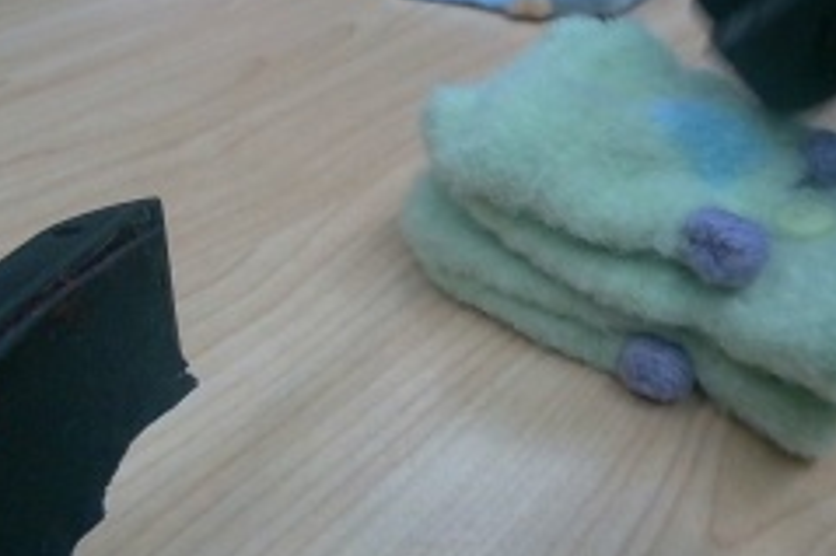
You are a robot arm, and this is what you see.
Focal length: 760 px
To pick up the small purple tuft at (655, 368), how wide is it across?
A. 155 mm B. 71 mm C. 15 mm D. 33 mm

C. 15 mm

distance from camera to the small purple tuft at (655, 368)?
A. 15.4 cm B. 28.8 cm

A. 15.4 cm

